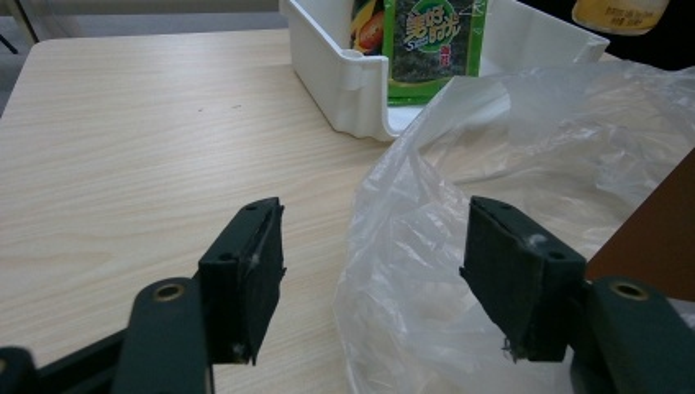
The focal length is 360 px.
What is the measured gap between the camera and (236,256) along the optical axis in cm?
6.8

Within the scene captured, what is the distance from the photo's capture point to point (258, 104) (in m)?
0.353

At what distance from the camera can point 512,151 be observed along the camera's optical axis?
287 millimetres

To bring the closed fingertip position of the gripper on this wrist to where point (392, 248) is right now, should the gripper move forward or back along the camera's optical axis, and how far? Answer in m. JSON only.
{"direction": "forward", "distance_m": 0.039}

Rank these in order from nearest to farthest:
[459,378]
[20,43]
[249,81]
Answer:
[459,378] < [249,81] < [20,43]

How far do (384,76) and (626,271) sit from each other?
0.629ft

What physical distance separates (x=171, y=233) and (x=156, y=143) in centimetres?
10.4

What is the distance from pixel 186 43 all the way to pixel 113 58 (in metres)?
0.085

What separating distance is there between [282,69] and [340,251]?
27.5 cm

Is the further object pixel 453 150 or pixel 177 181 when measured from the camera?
pixel 453 150

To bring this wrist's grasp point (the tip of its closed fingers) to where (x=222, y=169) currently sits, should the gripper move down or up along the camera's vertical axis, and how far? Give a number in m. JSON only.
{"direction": "up", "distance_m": 0.027}

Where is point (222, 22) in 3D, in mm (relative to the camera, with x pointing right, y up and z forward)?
(-563, 794, 1609)

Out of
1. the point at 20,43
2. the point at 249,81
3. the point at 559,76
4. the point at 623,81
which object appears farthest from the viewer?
the point at 20,43

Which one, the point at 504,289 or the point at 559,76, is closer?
the point at 504,289

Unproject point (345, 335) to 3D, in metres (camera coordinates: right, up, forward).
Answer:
(0.000, -0.067, 0.172)

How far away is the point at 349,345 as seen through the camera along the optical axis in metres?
0.166

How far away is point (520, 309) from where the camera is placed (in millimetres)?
76

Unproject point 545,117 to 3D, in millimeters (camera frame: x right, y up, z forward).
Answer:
(125, 50, 222)

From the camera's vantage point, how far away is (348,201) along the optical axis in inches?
10.42

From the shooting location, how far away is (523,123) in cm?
21.9

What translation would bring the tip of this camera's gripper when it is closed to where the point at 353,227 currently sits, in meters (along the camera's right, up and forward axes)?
(-0.007, -0.007, 0.040)

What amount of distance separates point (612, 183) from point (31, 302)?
0.386 m

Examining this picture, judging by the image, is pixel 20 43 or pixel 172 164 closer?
pixel 172 164

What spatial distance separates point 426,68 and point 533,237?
1.048 ft

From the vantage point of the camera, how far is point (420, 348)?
140 millimetres

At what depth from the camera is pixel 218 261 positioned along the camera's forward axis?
0.219 ft

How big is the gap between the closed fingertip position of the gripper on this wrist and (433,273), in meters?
0.049
